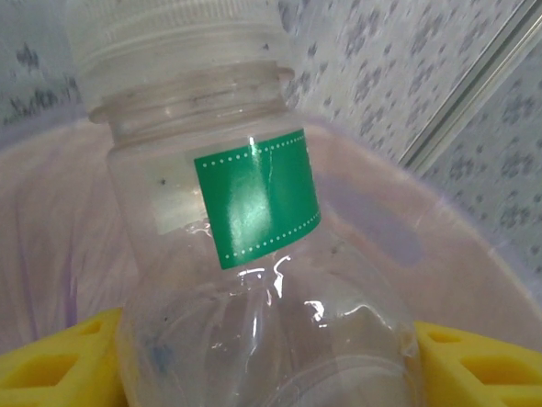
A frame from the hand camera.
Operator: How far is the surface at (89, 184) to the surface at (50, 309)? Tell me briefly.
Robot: approx 8.8 cm
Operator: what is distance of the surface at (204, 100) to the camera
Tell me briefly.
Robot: 9.2 cm, roughly.
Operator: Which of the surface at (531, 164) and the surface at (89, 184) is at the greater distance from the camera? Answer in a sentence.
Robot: I'd go with the surface at (531, 164).
